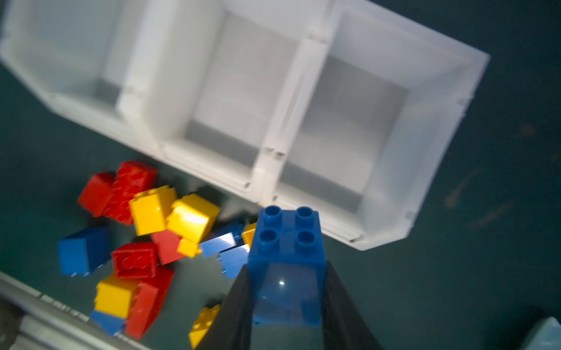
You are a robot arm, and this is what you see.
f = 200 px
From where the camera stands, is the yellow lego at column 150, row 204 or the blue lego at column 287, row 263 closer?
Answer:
the blue lego
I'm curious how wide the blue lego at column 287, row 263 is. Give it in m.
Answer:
0.032 m
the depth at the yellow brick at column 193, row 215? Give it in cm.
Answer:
21.4 cm
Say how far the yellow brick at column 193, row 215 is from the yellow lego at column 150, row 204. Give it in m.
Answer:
0.049 m
